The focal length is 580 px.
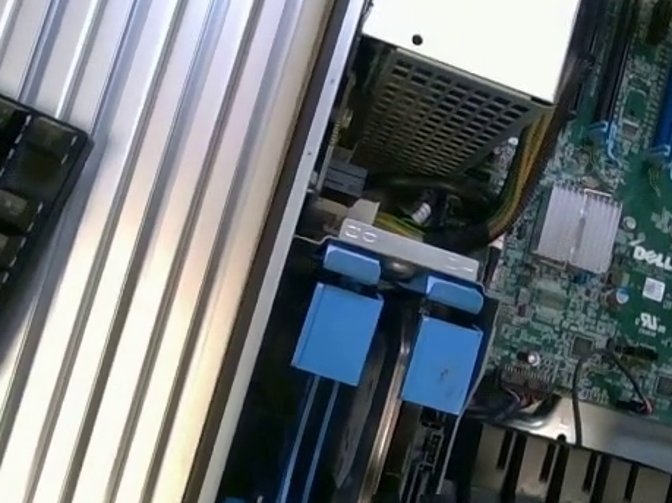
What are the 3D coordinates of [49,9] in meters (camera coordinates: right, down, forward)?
(-0.154, -0.130, 0.325)

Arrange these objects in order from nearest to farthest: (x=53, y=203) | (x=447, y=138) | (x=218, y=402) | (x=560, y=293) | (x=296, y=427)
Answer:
(x=218, y=402)
(x=296, y=427)
(x=447, y=138)
(x=53, y=203)
(x=560, y=293)

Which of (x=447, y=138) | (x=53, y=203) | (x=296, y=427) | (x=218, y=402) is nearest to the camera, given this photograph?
(x=218, y=402)

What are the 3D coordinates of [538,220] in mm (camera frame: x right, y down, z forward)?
(112, -17, 315)

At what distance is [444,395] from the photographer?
0.552 feet

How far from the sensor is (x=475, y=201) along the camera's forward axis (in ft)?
0.79

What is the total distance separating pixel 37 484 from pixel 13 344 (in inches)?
2.96

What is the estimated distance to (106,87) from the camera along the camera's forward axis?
324 mm

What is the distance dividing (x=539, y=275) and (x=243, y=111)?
19.0 cm

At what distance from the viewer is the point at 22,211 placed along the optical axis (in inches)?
10.98

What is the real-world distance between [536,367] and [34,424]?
27.2cm

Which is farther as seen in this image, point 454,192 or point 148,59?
point 148,59

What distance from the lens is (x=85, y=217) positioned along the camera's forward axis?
12.45 inches

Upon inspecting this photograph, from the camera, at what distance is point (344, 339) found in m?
0.17

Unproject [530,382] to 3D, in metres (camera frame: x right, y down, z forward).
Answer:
(0.106, 0.071, 0.305)

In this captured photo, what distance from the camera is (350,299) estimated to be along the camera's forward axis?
6.64 inches

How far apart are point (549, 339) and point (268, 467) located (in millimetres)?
187

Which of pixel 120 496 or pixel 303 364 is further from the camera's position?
pixel 120 496

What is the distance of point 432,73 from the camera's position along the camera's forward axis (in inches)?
6.95

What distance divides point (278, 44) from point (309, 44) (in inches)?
0.70

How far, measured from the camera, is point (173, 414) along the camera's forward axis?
0.31m

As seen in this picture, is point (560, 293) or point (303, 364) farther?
point (560, 293)

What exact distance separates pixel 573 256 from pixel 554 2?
6.68 inches
